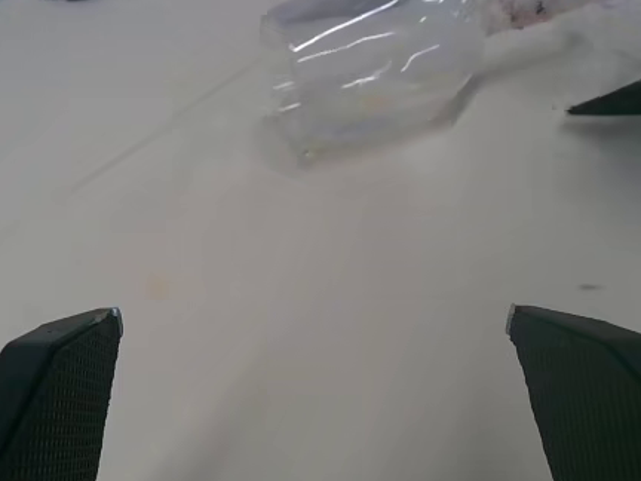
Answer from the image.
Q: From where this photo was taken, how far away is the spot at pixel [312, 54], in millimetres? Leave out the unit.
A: 249
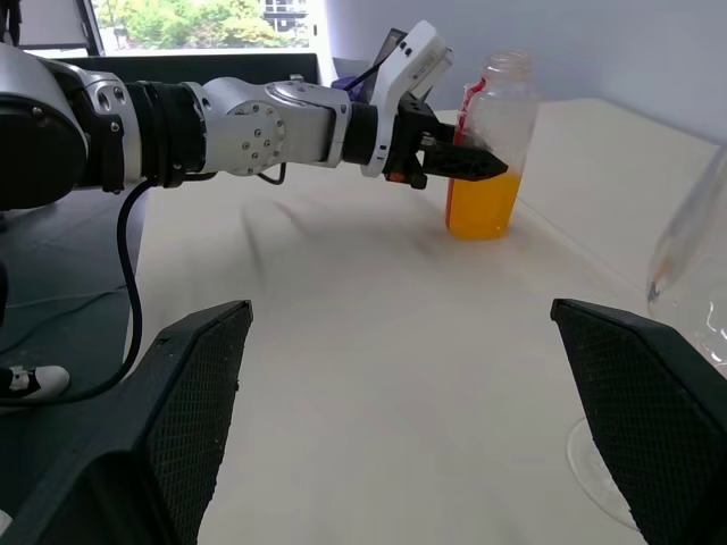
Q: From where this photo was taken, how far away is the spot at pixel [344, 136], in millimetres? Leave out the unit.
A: 344
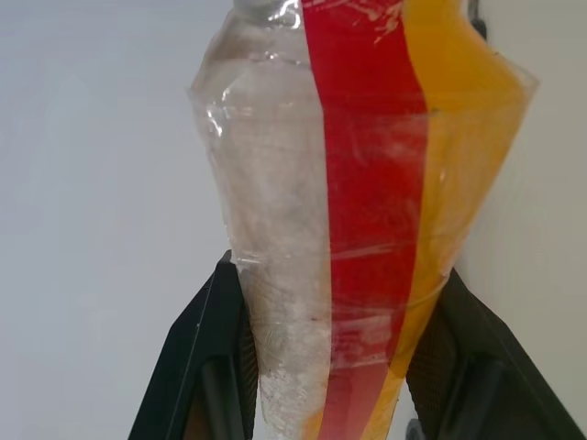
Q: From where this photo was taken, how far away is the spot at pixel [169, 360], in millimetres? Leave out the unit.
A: 62
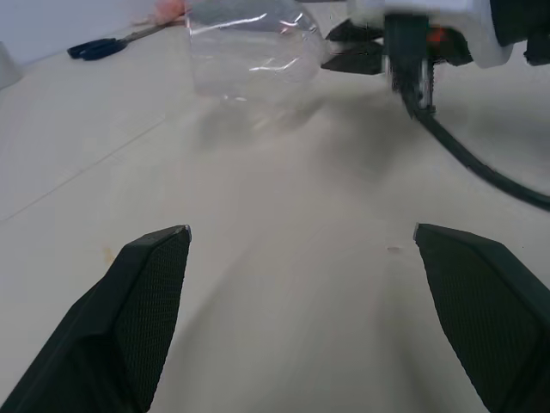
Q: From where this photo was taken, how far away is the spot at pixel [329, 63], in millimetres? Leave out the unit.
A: 242
